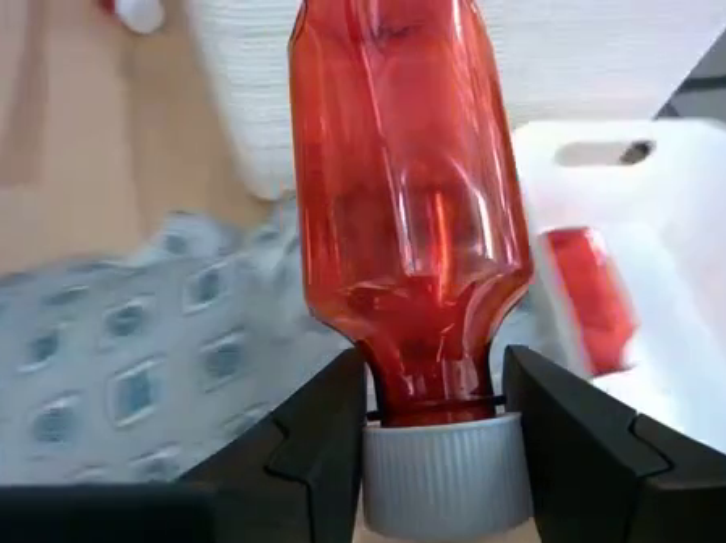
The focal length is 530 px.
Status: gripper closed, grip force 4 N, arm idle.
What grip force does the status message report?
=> 4 N
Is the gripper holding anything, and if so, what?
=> Yes, it is holding a clear red bottle by its pale ribbed cap.
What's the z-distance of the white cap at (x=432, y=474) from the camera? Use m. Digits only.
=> 0.082
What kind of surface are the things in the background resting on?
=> They are on a light brown surface that is partly covered by a patterned cloth.
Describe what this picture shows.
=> A see-through red bottle is held cap-down by a black gripper, with a patterned cloth and a white tray blurred behind it.
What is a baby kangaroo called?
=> A joey
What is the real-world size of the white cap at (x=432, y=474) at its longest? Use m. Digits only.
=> 0.027
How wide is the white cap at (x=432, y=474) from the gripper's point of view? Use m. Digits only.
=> 0.018
